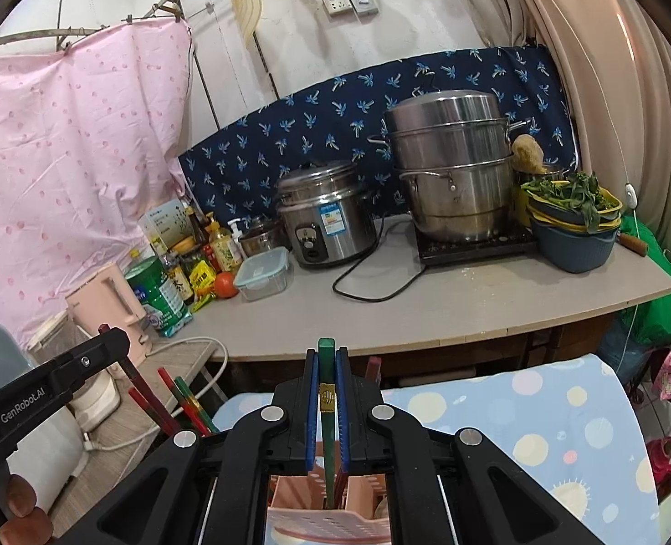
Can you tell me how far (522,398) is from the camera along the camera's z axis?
29.1 cm

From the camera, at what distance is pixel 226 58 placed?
0.83 m

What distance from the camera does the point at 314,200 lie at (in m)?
0.67

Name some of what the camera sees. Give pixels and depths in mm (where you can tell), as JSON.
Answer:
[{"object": "blue polka-dot cloth", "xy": [554, 420], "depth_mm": 238}, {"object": "green chopstick", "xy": [327, 429]}]

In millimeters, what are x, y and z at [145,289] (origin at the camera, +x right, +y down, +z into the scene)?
(-492, 37, 610)

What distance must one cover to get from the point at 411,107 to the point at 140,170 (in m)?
0.89

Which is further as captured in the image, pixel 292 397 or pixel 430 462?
pixel 292 397

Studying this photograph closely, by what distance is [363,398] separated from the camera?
85mm

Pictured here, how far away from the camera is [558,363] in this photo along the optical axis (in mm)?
310

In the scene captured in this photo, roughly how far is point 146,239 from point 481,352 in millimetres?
1095

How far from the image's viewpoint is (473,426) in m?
0.29

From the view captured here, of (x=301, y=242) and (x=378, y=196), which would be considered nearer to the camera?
(x=301, y=242)

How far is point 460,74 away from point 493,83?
111 mm

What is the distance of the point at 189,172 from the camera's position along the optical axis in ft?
3.28

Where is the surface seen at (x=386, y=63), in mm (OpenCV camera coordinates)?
(162, -651, 693)

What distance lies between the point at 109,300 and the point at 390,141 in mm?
737

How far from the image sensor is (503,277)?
0.50 m
